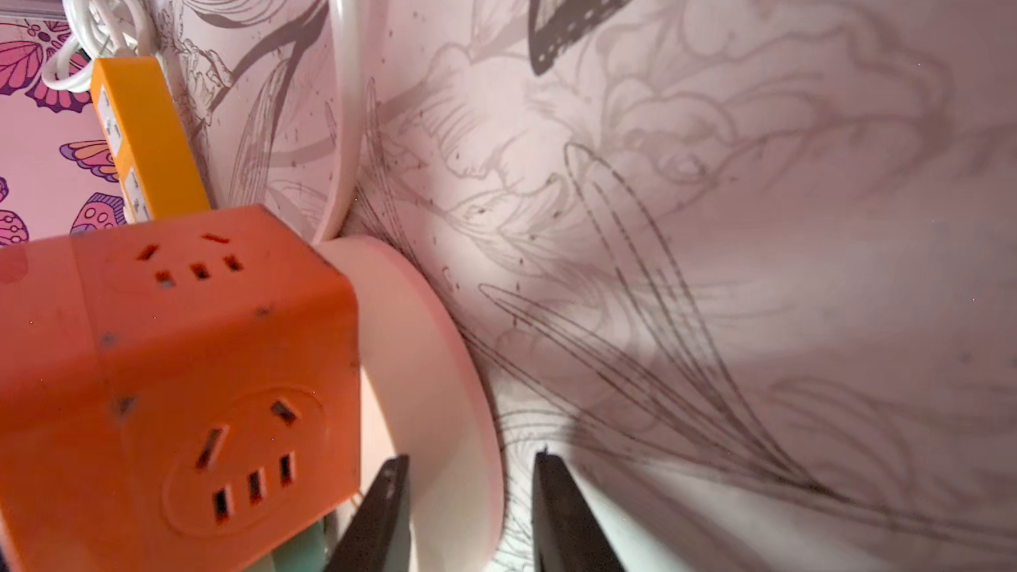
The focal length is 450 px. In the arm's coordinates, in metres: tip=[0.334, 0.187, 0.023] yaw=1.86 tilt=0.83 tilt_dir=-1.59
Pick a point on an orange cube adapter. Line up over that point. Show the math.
Orange cube adapter: pixel (160, 381)
Spot straight below the gripper: (532, 441)
Error right in the image ≈ -0.025 m
Error up in the image ≈ 0.031 m
Image right, in the arm's axes = (cos(yaw), sin(yaw)) = (cos(1.86), sin(1.86)) = (-0.285, 0.958)
Image up, in the arm's axes = (-sin(yaw), cos(yaw)) = (-0.958, -0.285)
Move = error right × image right + error up × image up = -0.025 × (-0.285, 0.958) + 0.031 × (-0.958, -0.285) = (-0.023, -0.033) m
New position = tip + move = (0.334, 0.187) + (-0.023, -0.033) = (0.311, 0.154) m
Length of the move = √((-0.023)² + (-0.033)²) = 0.040 m
Lined up before moving (within 0.02 m)? 0.040 ≥ 0.02, so no
